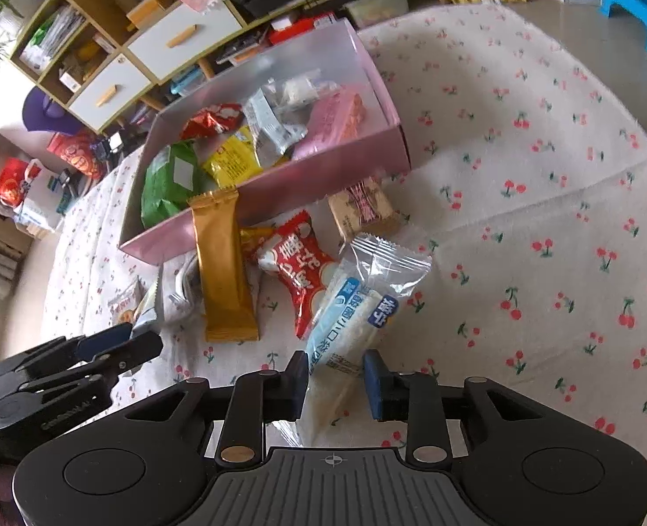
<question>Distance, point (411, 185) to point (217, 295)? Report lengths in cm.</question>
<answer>14.9 cm</answer>
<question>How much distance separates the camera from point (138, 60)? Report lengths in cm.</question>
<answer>83.2 cm</answer>
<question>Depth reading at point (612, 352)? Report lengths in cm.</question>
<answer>11.8 cm</answer>
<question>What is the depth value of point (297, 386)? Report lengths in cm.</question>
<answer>9.9 cm</answer>
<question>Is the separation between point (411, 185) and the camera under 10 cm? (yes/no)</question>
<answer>no</answer>
